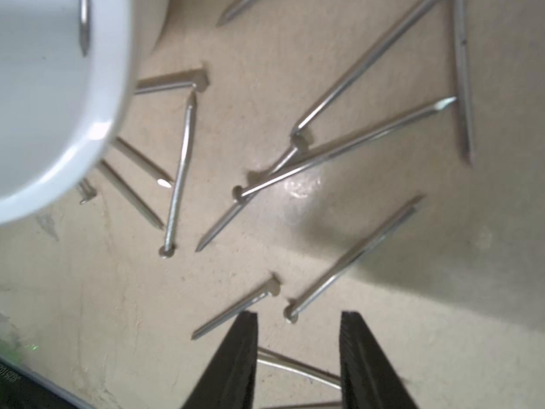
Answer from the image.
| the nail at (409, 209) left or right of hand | right |
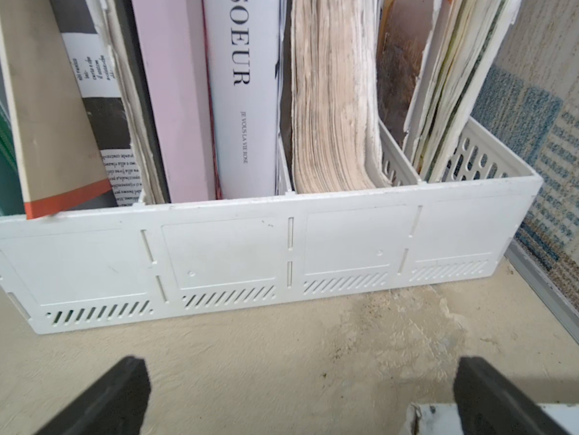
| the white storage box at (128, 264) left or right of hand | left |
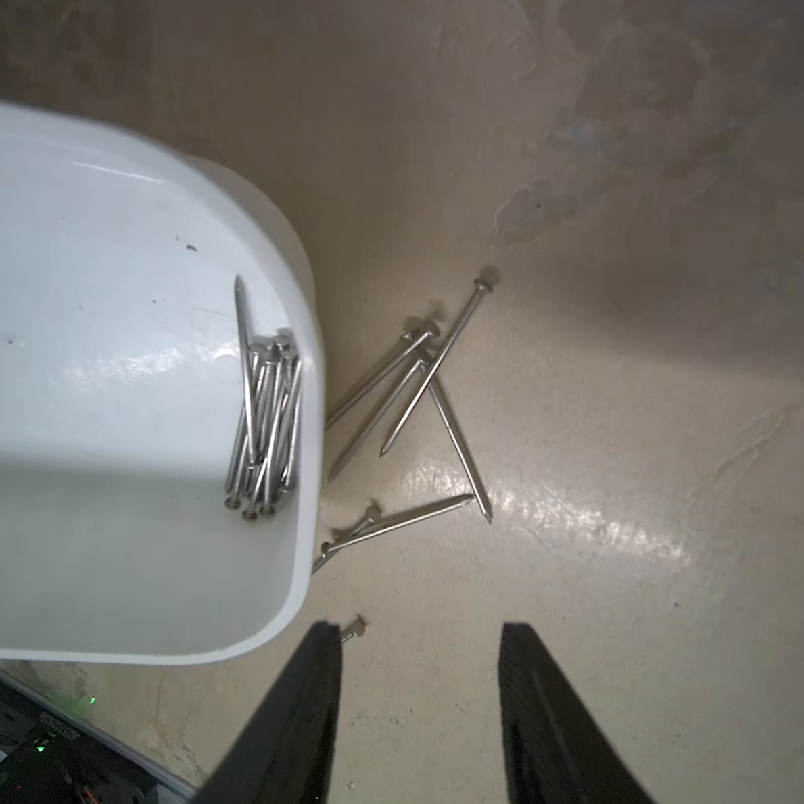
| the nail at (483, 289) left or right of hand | right |
